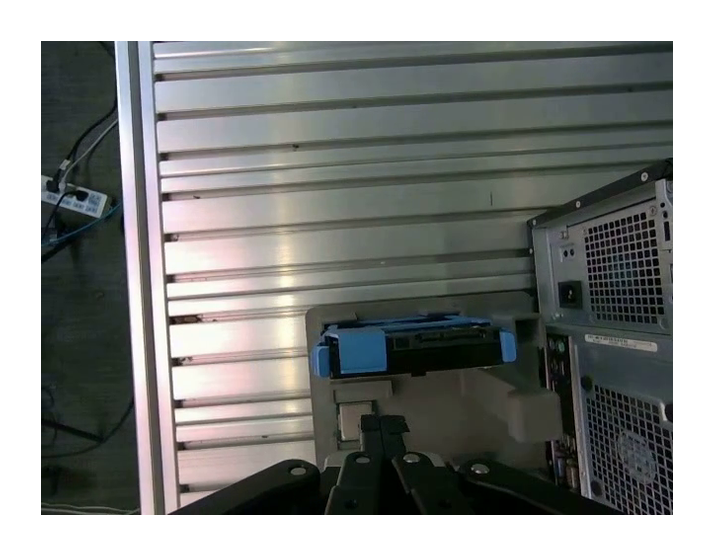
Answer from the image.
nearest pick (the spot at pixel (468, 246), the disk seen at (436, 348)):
the disk seen at (436, 348)
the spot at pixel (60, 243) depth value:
1.19 m
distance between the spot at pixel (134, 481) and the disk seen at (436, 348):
1.33 m
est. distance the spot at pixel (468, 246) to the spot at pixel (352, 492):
0.32 m
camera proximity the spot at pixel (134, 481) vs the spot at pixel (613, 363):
the spot at pixel (613, 363)
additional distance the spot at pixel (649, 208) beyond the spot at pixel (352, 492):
0.15 m
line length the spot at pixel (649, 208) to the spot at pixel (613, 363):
0.11 m
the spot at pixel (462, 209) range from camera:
0.39 m
